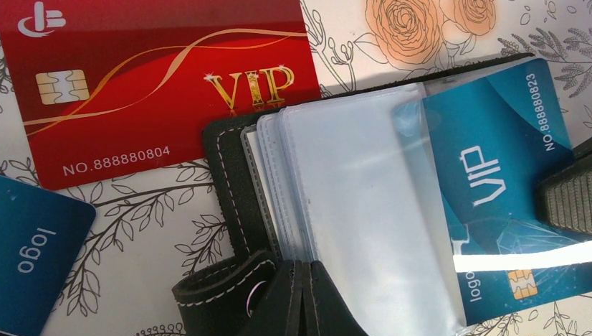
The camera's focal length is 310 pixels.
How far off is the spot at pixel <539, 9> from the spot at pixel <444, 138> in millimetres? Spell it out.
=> One hundred twelve millimetres.
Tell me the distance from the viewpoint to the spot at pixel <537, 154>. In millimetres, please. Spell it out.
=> One hundred four millimetres.
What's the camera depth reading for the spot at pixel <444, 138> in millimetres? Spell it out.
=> One hundred six millimetres.
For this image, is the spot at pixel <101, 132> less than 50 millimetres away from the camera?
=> No.
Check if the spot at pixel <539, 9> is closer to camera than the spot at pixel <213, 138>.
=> No.
